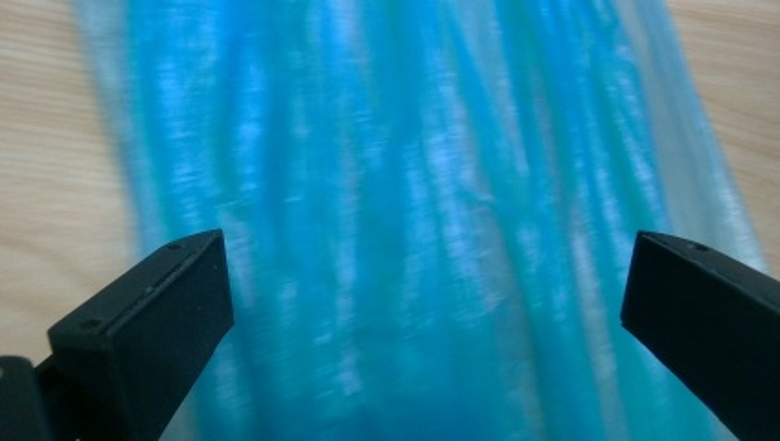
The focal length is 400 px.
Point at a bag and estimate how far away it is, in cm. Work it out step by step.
Location: (412, 201)
Edge pixels: (135, 220), (747, 220)
Size in pixels = 747 − 135 = 612 px
Physical size ≈ 21.3 cm
Depth = focal length × physical size / size in pixels = 400 × 21.3 / 612 = 13.9 cm
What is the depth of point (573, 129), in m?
0.15
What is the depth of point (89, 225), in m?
0.11
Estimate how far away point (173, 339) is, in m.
0.07
